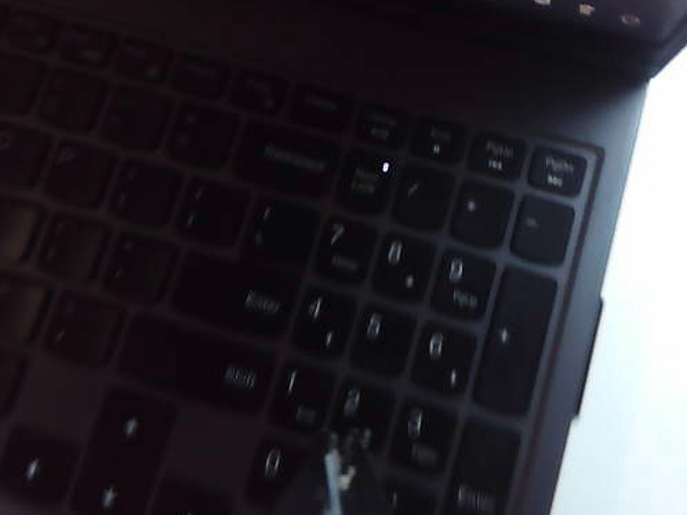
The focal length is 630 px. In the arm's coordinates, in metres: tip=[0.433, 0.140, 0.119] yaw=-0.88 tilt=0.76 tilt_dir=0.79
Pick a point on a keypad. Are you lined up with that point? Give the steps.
Keypad: pixel (400, 330)
Spot straight below the gripper: (381, 389)
Gap right in the image ≈ 0.005 m
Gap up in the image ≈ 0.014 m
Image right, in the arm's axes = (cos(yaw), sin(yaw)) = (cos(-0.88), sin(-0.88)) = (0.637, -0.771)
Image up, in the arm's axes = (-sin(yaw), cos(yaw)) = (0.771, 0.637)
Move = gap right × image right + gap up × image up = 0.005 × (0.637, -0.771) + 0.014 × (0.771, 0.637) = (0.014, 0.005) m
Target = tip + move = (0.433, 0.140) + (0.014, 0.005) = (0.447, 0.145) m
Length of the move = √(0.014² + 0.005²) = 0.015 m
Lined up (within 0.02 m)? 0.015 < 0.02, so yes
